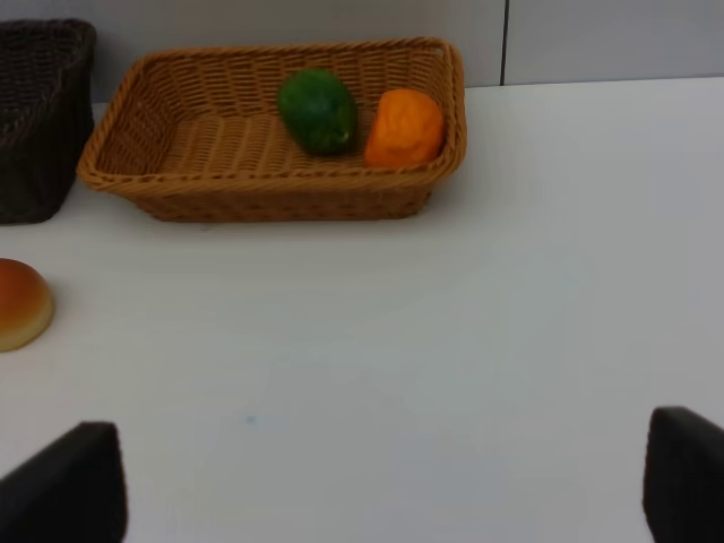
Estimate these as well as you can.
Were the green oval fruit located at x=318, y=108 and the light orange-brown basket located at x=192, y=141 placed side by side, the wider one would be the light orange-brown basket.
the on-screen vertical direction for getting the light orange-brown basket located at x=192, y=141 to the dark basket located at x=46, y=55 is up
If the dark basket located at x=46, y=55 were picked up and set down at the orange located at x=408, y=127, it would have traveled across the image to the right.
